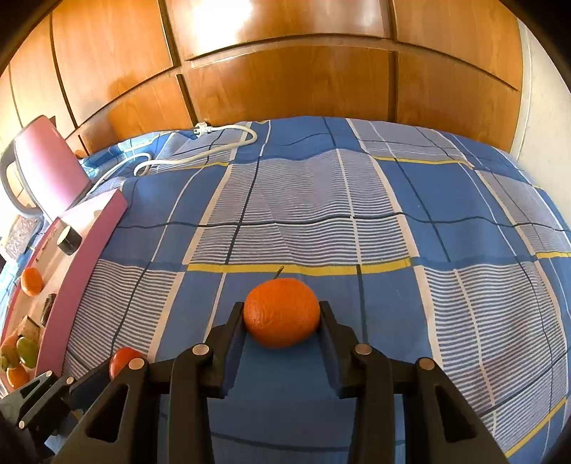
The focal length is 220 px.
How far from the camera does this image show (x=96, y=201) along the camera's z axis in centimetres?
22.0

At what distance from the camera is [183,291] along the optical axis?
14.3cm

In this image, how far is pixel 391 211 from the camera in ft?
0.513

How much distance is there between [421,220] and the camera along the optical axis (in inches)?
5.95

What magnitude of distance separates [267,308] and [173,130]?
1.404ft

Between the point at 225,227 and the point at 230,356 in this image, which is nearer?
the point at 230,356

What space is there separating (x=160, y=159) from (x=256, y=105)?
0.194 metres

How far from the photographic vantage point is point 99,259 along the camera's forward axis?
0.580ft

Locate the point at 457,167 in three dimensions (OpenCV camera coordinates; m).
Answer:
(0.224, -0.104, 0.197)

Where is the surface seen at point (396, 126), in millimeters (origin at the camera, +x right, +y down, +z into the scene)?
(192, -205, 287)

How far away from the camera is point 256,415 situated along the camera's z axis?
0.277ft

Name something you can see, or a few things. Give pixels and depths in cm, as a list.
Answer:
- blue bedspread (410, 200): 17.0 cm

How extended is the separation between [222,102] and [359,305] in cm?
40.2

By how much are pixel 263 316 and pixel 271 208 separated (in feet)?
0.366

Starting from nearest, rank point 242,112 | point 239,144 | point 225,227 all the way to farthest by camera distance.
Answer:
point 225,227
point 239,144
point 242,112

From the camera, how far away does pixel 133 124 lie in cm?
34.9

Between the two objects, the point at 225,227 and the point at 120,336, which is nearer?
the point at 120,336

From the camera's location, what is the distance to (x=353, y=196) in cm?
17.6
